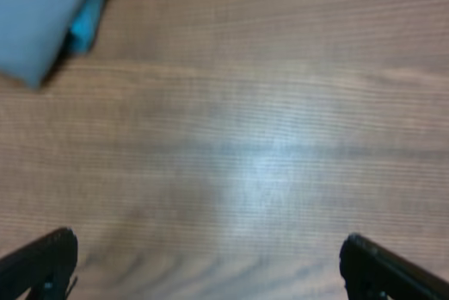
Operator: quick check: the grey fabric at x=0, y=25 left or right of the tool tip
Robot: left
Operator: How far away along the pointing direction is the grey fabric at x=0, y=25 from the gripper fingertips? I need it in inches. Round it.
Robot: 5
